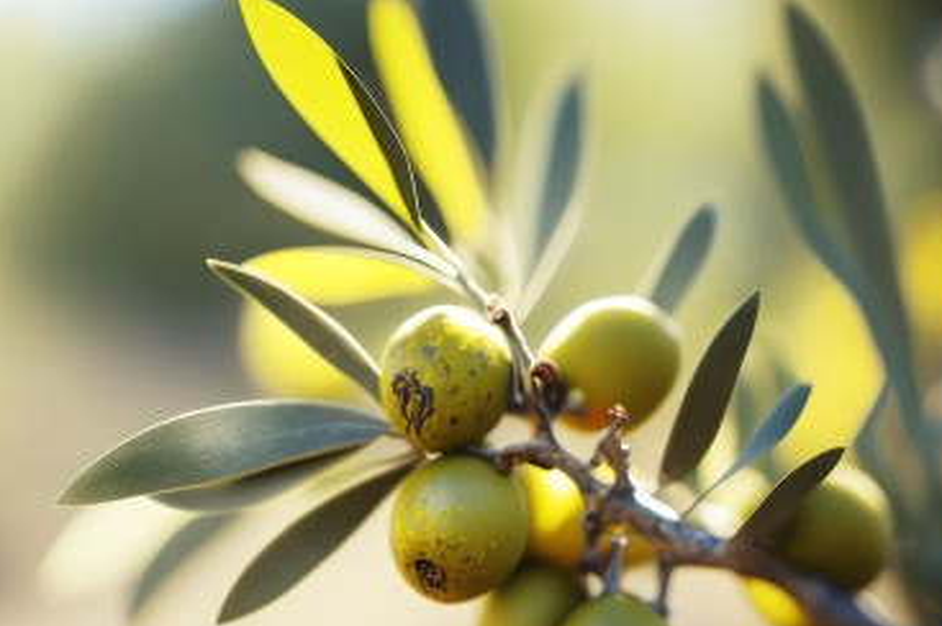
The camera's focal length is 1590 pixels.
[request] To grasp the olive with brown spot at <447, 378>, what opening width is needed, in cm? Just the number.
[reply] 1.8
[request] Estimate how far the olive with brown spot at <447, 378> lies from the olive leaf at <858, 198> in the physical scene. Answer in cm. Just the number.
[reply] 8.2
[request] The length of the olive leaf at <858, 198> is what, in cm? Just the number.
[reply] 6.4
